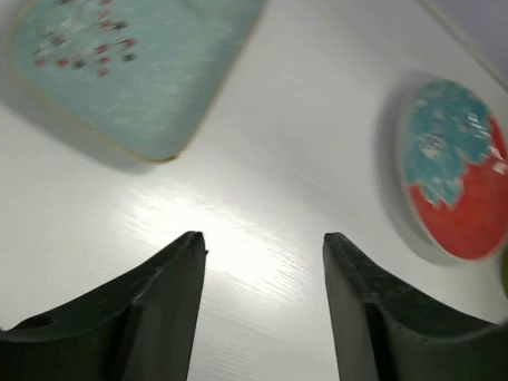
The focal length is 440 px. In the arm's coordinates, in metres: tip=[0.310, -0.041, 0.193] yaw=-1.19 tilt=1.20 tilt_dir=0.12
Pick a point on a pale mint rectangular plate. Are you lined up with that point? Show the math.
Pale mint rectangular plate: pixel (128, 40)
Going straight down, the gripper lands at: (124, 269)
Offset right in the picture ≈ -0.013 m
Offset up in the picture ≈ 0.167 m
Picture right, in the arm's axes = (cos(yaw), sin(yaw)) = (cos(-1.19), sin(-1.19)) = (0.372, -0.928)
Picture up, in the arm's axes = (-sin(yaw), cos(yaw)) = (0.928, 0.372)
Move = offset right × picture right + offset up × picture up = -0.013 × (0.372, -0.928) + 0.167 × (0.928, 0.372) = (0.150, 0.074) m
Target = tip + move = (0.310, -0.041) + (0.150, 0.074) = (0.460, 0.033) m
Distance to move = √(0.150² + 0.074²) = 0.167 m
Lined up (within 0.02 m)? 0.167 ≥ 0.02, so no
